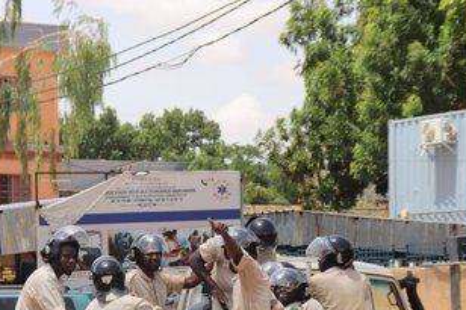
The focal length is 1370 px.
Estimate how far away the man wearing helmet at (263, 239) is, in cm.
1148.4
